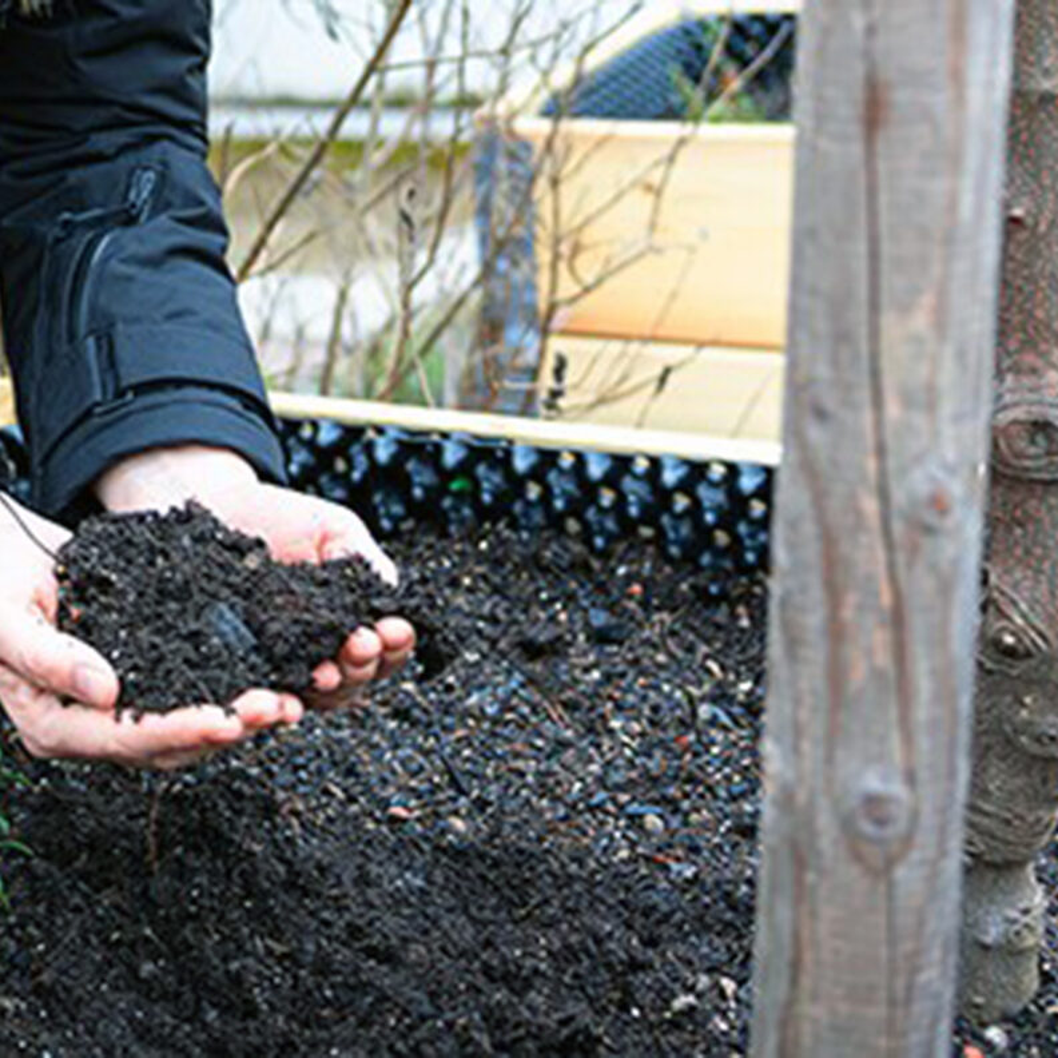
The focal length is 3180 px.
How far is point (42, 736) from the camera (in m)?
1.63
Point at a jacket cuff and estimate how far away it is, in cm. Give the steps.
Position in the image: (147, 434)
Opposite edges: (35, 472), (262, 416)
Size in pixels = sqrt((262 - 35)**2 + (472 - 416)**2) = 234 px
Actual size ~ 13.6 cm
Depth = focal length * actual size / size in pixels = 3180 * 13.6 / 234 = 184.8 cm
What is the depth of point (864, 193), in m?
1.22
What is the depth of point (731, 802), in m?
1.90
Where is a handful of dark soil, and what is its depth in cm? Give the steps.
Position in the image: (217, 608)
Opposite edges: (59, 592), (441, 629)
Size in pixels = sqrt((441 - 59)**2 + (629 - 592)**2) = 384 px
Actual size ~ 19.9 cm
Depth = focal length * actual size / size in pixels = 3180 * 19.9 / 384 = 164.8 cm
